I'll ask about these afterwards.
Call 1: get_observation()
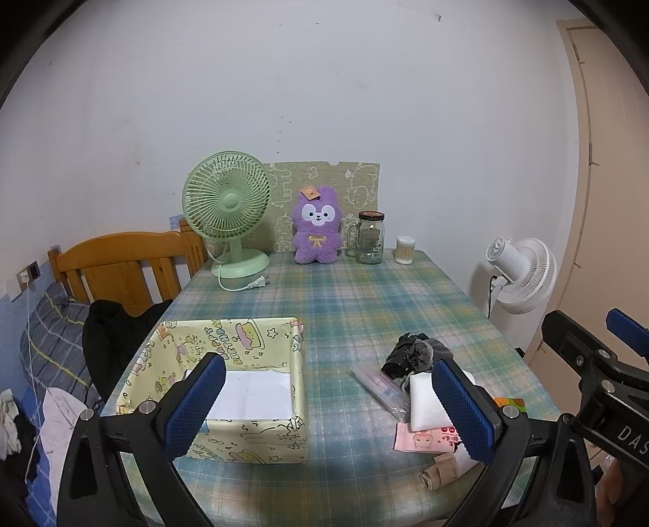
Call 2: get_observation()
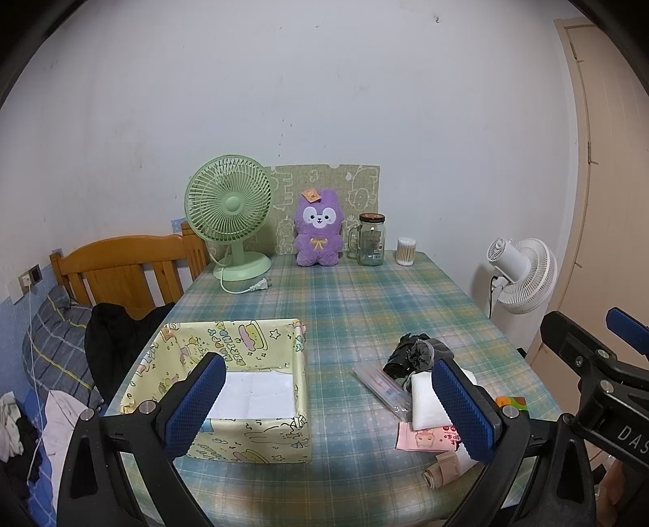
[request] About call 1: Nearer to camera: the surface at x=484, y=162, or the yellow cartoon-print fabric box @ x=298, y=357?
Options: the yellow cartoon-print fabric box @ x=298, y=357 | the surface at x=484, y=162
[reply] the yellow cartoon-print fabric box @ x=298, y=357
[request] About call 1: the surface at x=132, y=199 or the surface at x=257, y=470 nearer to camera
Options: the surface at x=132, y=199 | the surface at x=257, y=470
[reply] the surface at x=257, y=470
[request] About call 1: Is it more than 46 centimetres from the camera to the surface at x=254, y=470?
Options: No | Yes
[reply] No
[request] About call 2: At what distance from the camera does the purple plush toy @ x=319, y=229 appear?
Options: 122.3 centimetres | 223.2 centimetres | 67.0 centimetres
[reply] 67.0 centimetres
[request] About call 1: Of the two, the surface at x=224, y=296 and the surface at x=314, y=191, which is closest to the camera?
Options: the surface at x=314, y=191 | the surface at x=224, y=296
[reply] the surface at x=224, y=296
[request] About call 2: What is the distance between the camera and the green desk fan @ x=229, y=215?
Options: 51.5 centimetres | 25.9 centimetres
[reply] 51.5 centimetres
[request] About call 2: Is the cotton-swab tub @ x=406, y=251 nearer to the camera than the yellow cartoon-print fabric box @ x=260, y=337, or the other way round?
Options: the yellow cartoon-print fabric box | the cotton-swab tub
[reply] the yellow cartoon-print fabric box
